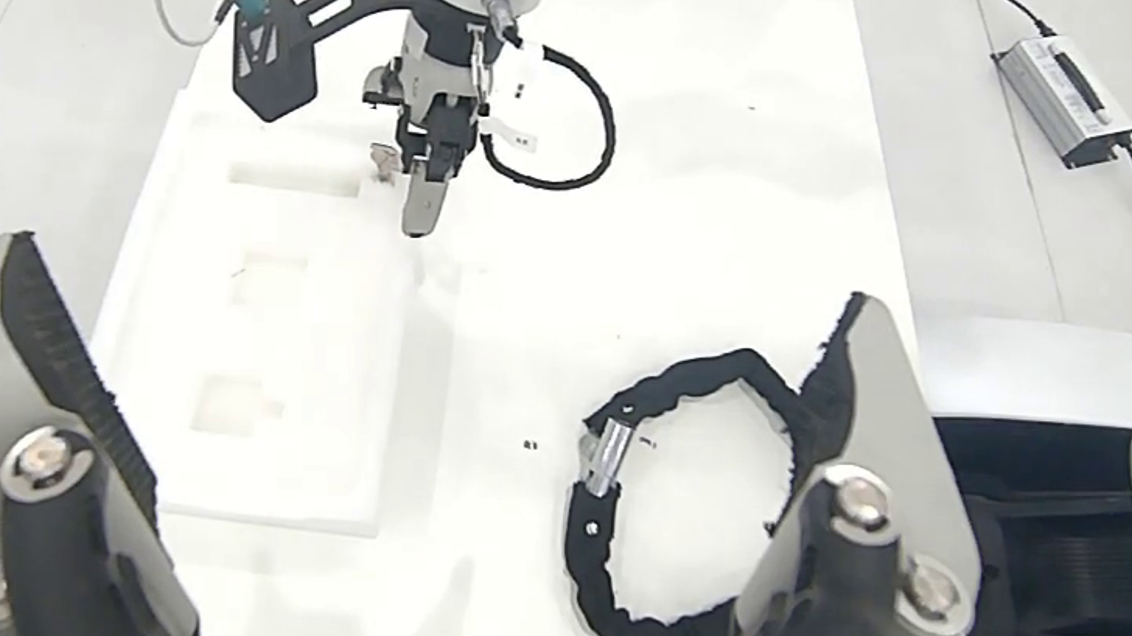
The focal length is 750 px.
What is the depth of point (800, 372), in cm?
53.8
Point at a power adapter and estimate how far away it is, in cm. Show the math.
Pixel: (1084, 125)
Edges: (1026, 40), (1109, 158)
Apparent size = sqrt((1109 - 1026)^2 + (158 - 40)^2) = 144 px
True size: about 28.4 cm
Distance from the camera = focal length * true size / apparent size = 750 * 28.4 / 144 = 147.9 cm
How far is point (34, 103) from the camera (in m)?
1.331
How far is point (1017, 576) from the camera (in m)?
0.794
